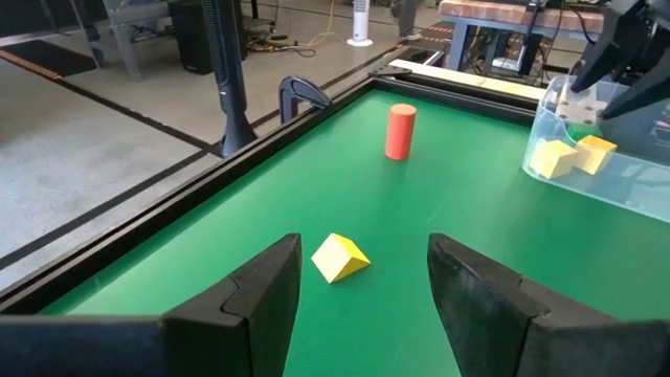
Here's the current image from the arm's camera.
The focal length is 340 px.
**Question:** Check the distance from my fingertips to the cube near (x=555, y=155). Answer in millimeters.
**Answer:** About 334 millimeters

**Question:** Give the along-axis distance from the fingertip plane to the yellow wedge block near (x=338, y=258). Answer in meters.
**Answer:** About 0.138 meters

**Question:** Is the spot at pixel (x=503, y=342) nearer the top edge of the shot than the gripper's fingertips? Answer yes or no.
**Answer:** No

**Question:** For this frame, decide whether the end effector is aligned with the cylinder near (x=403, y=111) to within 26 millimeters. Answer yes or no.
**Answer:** No

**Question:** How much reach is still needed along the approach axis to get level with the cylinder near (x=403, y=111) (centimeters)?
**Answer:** About 29.2 centimeters

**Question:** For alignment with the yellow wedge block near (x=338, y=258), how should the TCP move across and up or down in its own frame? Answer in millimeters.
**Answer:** Left 10 millimeters, down 86 millimeters

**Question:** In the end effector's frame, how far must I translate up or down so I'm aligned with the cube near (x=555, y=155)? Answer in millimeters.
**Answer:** Down 30 millimeters

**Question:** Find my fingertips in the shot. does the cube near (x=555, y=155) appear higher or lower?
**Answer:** Higher

